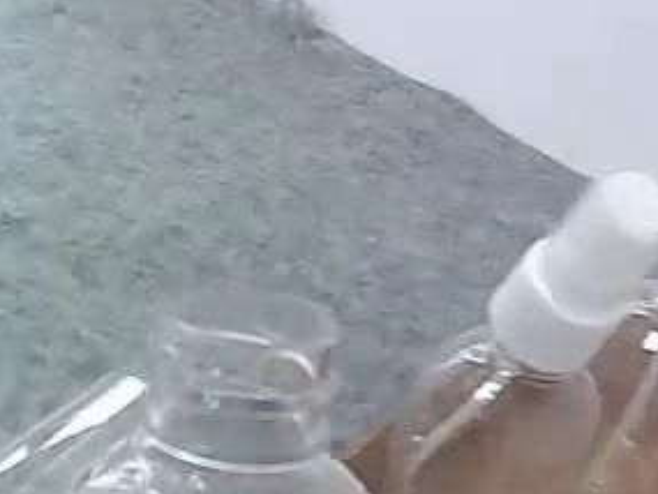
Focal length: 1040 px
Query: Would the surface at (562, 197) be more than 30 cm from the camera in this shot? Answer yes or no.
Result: Yes.
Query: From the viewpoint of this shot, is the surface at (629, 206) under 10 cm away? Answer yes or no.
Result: No.
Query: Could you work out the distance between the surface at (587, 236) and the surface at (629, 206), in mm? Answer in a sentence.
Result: The surface at (629, 206) lies at a distance from the surface at (587, 236) of about 9 mm.
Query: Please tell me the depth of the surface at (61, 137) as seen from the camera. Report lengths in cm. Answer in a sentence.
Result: Along the camera's viewing axis, the surface at (61, 137) is 41.2 cm out.
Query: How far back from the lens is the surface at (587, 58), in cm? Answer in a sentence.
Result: Measured from the camera, the surface at (587, 58) is 49.4 cm away.
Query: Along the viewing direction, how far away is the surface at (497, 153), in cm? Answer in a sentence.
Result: The surface at (497, 153) appears at a camera distance of 48.3 cm.
